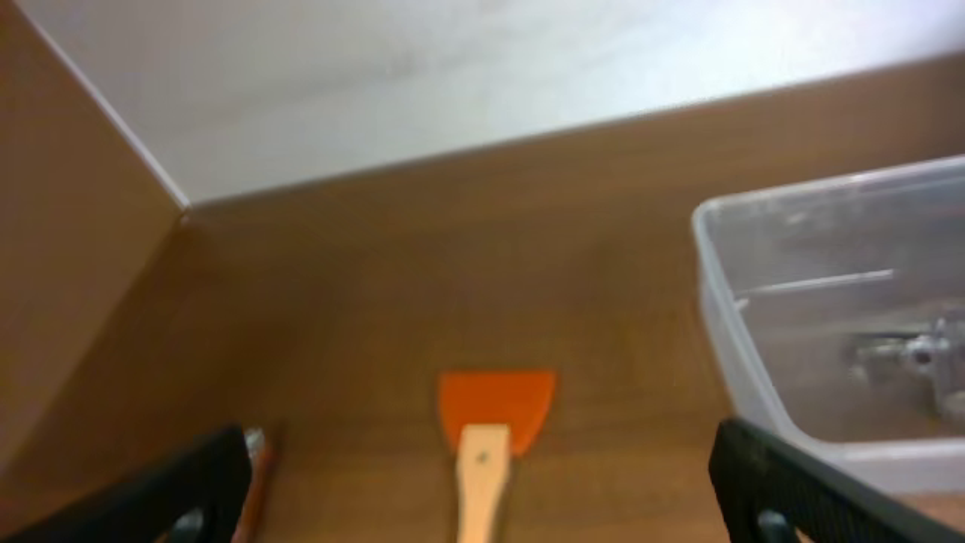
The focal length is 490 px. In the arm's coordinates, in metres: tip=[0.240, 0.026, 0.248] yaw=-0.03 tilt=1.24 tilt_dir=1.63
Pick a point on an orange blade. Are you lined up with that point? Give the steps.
Orange blade: pixel (484, 397)
Going straight down, the gripper lands: below the picture
Error right in the picture ≈ -0.060 m
Error up in the picture ≈ 0.156 m
Picture right, in the arm's axes = (cos(yaw), sin(yaw)) = (cos(-0.03), sin(-0.03)) = (1.000, -0.030)
Picture up, in the arm's axes = (-sin(yaw), cos(yaw)) = (0.030, 1.000)
Move = error right · picture right + error up · picture up = -0.060 · (1.000, -0.030) + 0.156 · (0.030, 1.000) = (-0.055, 0.158) m
New position = tip + move = (0.240, 0.026) + (-0.055, 0.158) = (0.185, 0.184) m
Length of the move = √((-0.055)² + 0.158²) = 0.167 m
Lined up (within 0.02 m)? 0.167 ≥ 0.02, so no
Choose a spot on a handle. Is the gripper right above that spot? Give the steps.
Handle: pixel (484, 439)
Going straight down, the gripper lands: below the picture
Error right in the picture ≈ -0.057 m
Error up in the picture ≈ 0.116 m
Picture right, in the arm's axes = (cos(yaw), sin(yaw)) = (cos(-0.03), sin(-0.03)) = (1.000, -0.030)
Picture up, in the arm's axes = (-sin(yaw), cos(yaw)) = (0.030, 1.000)
Move = error right · picture right + error up · picture up = -0.057 · (1.000, -0.030) + 0.116 · (0.030, 1.000) = (-0.054, 0.118) m
New position = tip + move = (0.240, 0.026) + (-0.054, 0.118) = (0.186, 0.144) m
Length of the move = √((-0.054)² + 0.118²) = 0.130 m
Lined up (within 0.02 m)? 0.130 ≥ 0.02, so no
